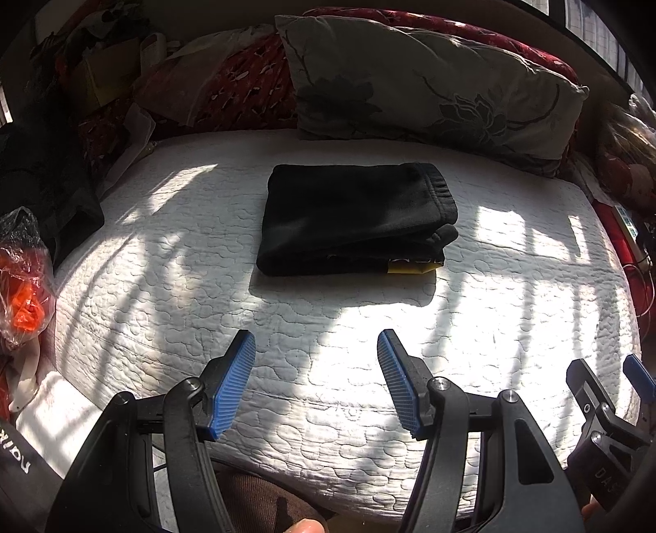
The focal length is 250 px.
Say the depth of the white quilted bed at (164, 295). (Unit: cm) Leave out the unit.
25.5
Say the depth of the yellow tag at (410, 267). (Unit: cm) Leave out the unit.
24.6
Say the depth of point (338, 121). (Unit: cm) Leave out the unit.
44.5
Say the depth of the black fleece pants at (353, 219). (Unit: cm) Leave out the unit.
24.2
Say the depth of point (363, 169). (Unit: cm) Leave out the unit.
27.2
